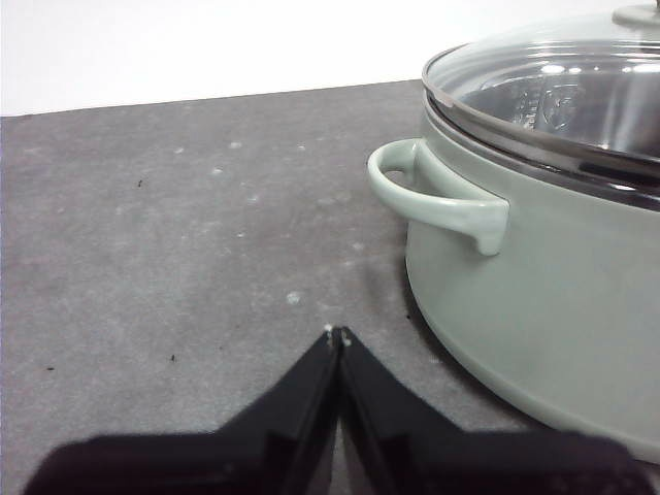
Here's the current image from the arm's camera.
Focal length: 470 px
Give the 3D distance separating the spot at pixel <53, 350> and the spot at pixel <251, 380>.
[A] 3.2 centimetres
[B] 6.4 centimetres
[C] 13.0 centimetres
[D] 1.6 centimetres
[C] 13.0 centimetres

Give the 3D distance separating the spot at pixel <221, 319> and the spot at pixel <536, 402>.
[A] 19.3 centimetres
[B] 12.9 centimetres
[A] 19.3 centimetres

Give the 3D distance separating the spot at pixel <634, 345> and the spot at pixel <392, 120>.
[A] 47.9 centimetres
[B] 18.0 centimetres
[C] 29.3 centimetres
[A] 47.9 centimetres

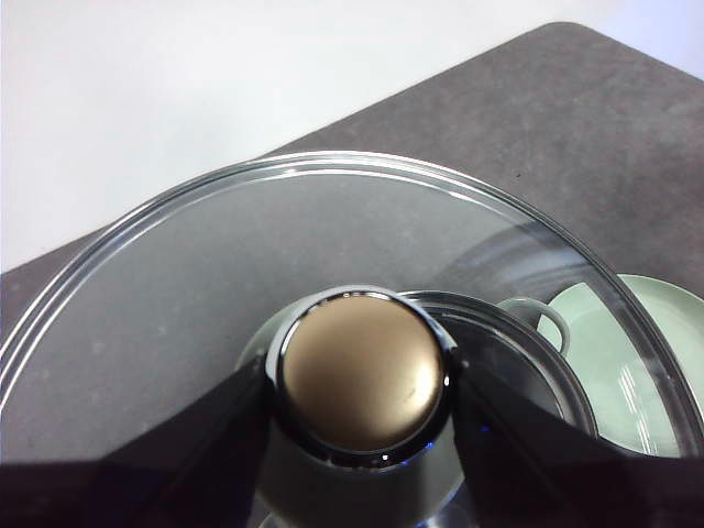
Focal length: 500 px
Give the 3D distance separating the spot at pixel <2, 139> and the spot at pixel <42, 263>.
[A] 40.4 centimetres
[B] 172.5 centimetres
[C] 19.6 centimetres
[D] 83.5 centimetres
[C] 19.6 centimetres

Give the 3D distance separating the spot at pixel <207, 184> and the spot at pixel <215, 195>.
0.5 centimetres

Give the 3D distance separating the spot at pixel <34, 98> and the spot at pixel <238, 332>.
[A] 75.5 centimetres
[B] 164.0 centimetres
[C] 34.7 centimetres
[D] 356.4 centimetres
[C] 34.7 centimetres

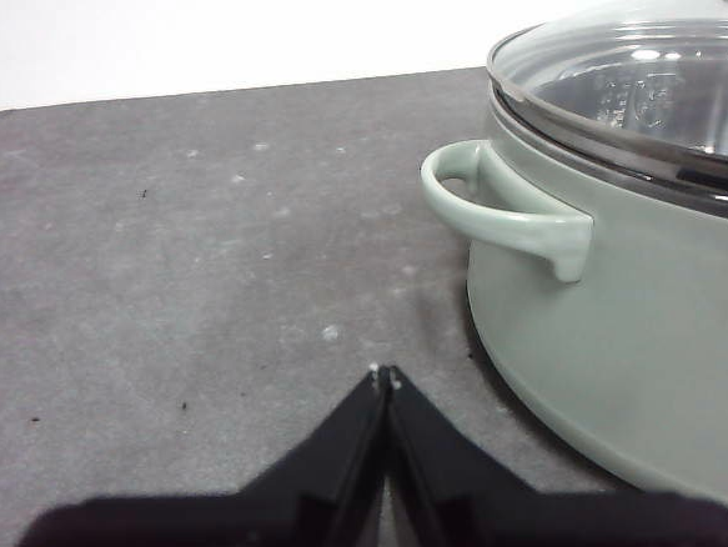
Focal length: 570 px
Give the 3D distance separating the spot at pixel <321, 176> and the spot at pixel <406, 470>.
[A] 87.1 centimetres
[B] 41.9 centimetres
[B] 41.9 centimetres

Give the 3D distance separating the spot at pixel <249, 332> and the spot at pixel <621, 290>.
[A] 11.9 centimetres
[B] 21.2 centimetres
[B] 21.2 centimetres

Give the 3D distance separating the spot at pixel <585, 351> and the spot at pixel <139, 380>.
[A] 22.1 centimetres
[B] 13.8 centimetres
[A] 22.1 centimetres

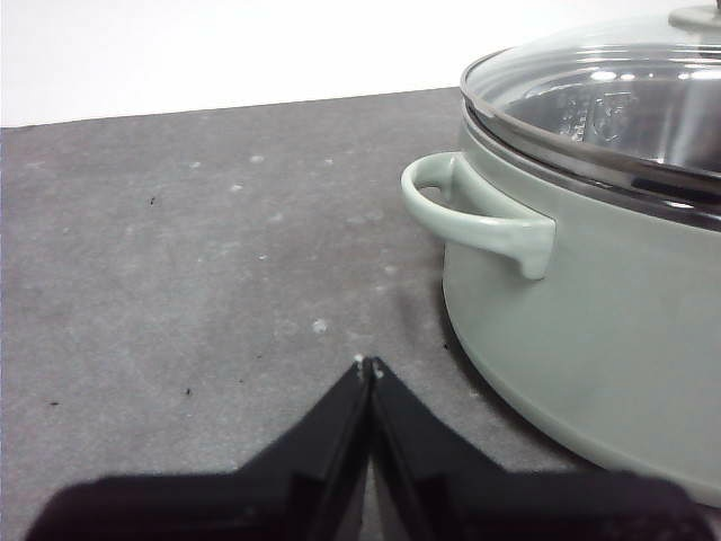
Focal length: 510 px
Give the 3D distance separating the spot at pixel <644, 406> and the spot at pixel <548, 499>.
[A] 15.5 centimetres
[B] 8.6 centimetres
[A] 15.5 centimetres

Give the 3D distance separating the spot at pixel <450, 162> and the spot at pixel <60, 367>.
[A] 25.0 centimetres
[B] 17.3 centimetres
[A] 25.0 centimetres

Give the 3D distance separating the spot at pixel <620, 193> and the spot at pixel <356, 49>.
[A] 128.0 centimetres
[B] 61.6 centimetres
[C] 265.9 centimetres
[B] 61.6 centimetres

